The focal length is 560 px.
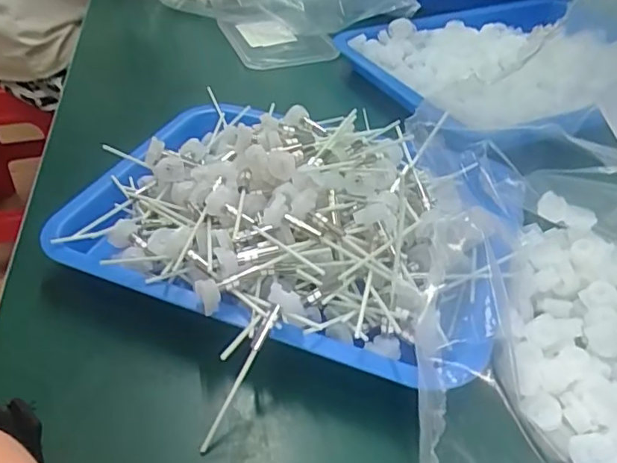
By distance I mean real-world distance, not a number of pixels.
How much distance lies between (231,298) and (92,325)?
4.27 inches

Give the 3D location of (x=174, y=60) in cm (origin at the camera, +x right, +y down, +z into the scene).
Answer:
(-20.6, -26.4, 85.6)

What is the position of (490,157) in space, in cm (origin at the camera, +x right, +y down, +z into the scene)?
(11.6, -4.7, 36.7)

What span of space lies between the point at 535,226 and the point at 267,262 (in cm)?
18.4

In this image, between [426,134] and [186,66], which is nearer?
[426,134]

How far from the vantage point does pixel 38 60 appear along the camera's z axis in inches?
41.71

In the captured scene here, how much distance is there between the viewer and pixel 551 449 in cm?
27.4

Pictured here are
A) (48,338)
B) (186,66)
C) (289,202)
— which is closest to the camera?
(289,202)

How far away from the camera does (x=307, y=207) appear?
0.328m

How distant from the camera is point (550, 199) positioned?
36.6 cm

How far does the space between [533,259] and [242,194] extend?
181mm

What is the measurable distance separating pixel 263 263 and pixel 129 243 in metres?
0.096

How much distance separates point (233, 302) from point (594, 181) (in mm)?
241

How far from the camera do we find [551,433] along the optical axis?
272 millimetres

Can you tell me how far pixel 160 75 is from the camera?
914mm

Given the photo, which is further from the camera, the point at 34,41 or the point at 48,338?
the point at 34,41

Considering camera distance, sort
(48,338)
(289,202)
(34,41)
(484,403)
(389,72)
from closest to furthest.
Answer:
1. (484,403)
2. (289,202)
3. (48,338)
4. (389,72)
5. (34,41)

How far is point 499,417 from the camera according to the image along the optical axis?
11.10 inches

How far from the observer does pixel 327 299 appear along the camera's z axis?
1.026ft

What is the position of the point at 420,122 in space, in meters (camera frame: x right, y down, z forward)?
(0.067, -0.065, 0.343)

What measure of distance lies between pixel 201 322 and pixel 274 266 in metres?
0.056

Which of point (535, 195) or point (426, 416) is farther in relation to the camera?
point (535, 195)

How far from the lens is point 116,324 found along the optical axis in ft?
1.141
